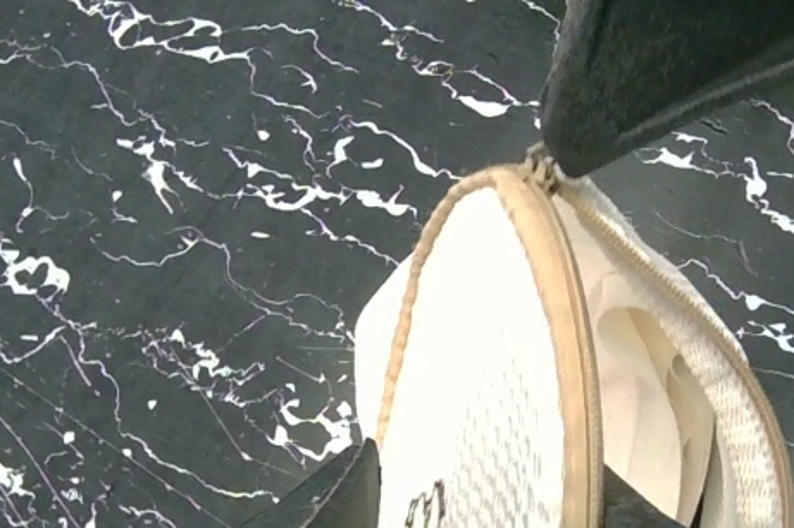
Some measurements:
How far is the bag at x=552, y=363 from the end of the gripper fingers?
Options: 0.04 m | 0.02 m | 0.01 m | 0.08 m
Answer: 0.04 m
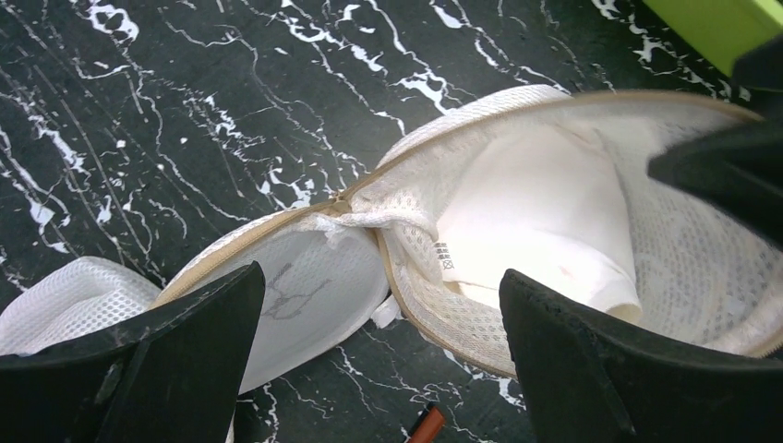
How far is the laundry bag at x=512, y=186 from the end of the gripper fingers?
Options: 0.17 m | 0.05 m | 0.10 m
Answer: 0.10 m
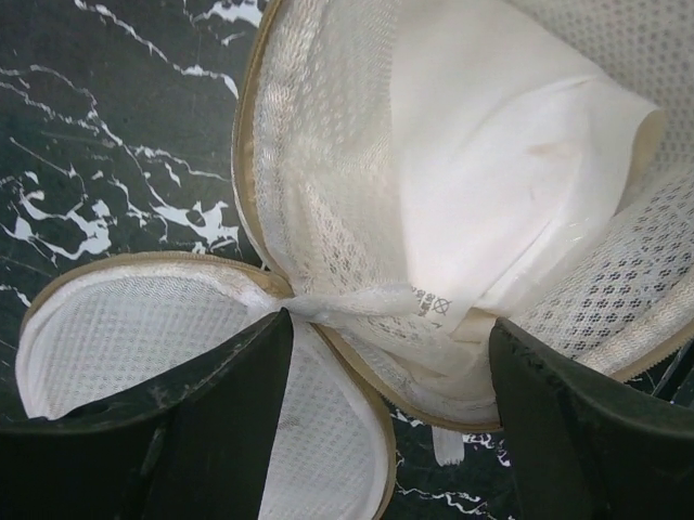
How far is the tan zip at x=643, y=363 from the end of the gripper fingers?
Options: 0.29 m | 0.56 m | 0.08 m | 0.15 m
Answer: 0.08 m
